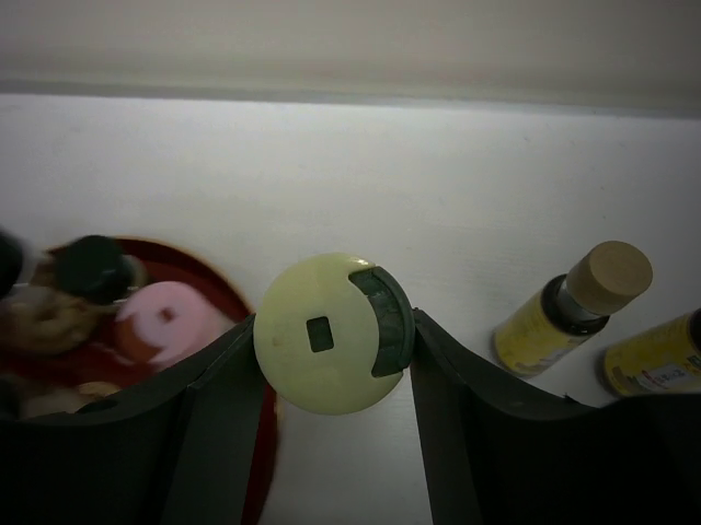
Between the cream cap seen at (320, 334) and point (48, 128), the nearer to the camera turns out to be the cream cap seen at (320, 334).
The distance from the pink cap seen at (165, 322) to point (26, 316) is 137 millimeters.
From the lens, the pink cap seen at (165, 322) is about 225 millimeters away.
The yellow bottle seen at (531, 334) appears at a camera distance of 243 millimeters.
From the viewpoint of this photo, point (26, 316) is 287 millimeters away.
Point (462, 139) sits 406 millimeters from the camera.
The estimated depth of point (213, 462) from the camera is 88 millimeters.
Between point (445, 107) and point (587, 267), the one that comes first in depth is point (587, 267).
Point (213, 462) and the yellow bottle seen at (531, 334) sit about 203 millimeters from each other.
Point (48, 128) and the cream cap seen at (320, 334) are 458 millimeters apart.
